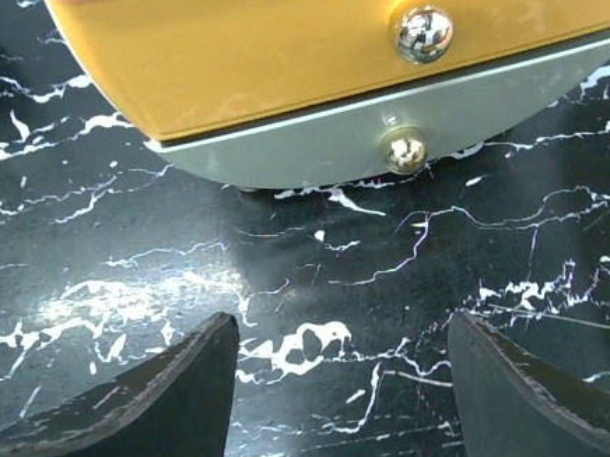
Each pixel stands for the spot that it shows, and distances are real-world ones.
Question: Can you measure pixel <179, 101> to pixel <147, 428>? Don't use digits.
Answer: fifteen centimetres

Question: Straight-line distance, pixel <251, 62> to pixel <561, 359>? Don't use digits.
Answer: twenty-two centimetres

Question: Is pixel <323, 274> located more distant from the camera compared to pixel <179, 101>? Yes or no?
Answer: yes

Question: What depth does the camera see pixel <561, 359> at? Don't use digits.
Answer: twenty-eight centimetres

